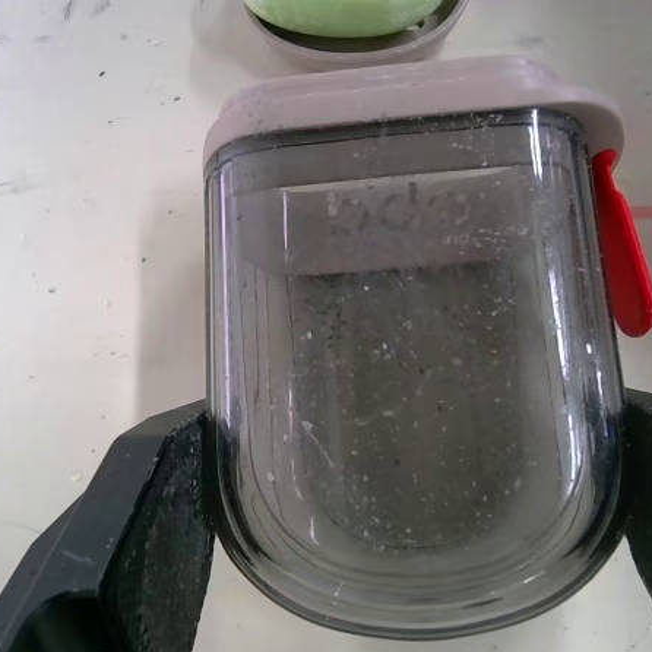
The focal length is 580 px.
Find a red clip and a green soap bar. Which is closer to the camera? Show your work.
Red clip: at (632, 291), depth ≈ 9.2 cm
Green soap bar: at (332, 22), depth ≈ 12.7 cm
Comparison: 9.2 < 12.7
Closer: red clip
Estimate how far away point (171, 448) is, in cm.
8.0
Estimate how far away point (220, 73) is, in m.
0.147
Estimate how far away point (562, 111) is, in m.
0.090
